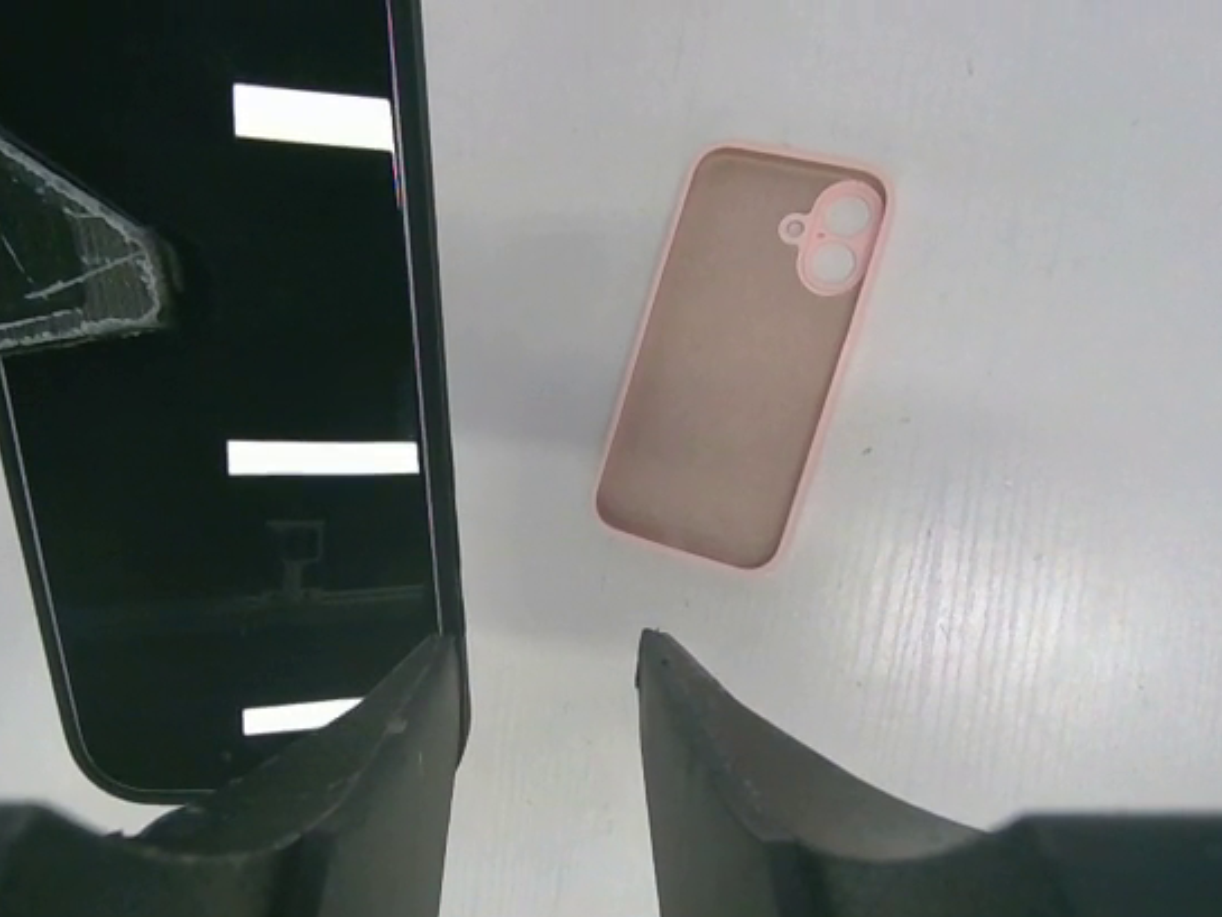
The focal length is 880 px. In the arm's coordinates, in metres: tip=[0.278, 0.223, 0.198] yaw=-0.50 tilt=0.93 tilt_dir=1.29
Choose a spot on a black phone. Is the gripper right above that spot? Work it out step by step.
Black phone: pixel (232, 476)
Spot straight below the gripper: (692, 606)
Error right in the image: about -0.048 m
Error up in the image: about 0.030 m
Image right, in the arm's axes = (cos(yaw), sin(yaw)) = (cos(-0.50), sin(-0.50)) = (0.878, -0.479)
Image up, in the arm's axes = (-sin(yaw), cos(yaw)) = (0.479, 0.878)
Move = error right * image right + error up * image up = -0.048 * (0.878, -0.479) + 0.030 * (0.479, 0.878) = (-0.028, 0.049) m
Target = tip + move = (0.278, 0.223) + (-0.028, 0.049) = (0.250, 0.272) m
Distance to move = sqrt((-0.028)^2 + 0.049^2) = 0.056 m
Lined up (within 0.02 m)? 0.056 >= 0.02, so no
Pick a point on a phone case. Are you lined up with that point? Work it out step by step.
Phone case: pixel (770, 256)
Spot straight below the gripper: (692, 606)
Error right in the image: about 0.030 m
Error up in the image: about 0.128 m
Image right, in the arm's axes = (cos(yaw), sin(yaw)) = (cos(-0.50), sin(-0.50)) = (0.878, -0.479)
Image up, in the arm's axes = (-sin(yaw), cos(yaw)) = (0.479, 0.878)
Move = error right * image right + error up * image up = 0.030 * (0.878, -0.479) + 0.128 * (0.479, 0.878) = (0.088, 0.098) m
Target = tip + move = (0.278, 0.223) + (0.088, 0.098) = (0.366, 0.321) m
Distance to move = sqrt(0.088^2 + 0.098^2) = 0.132 m
Lined up (within 0.02 m)? 0.132 >= 0.02, so no
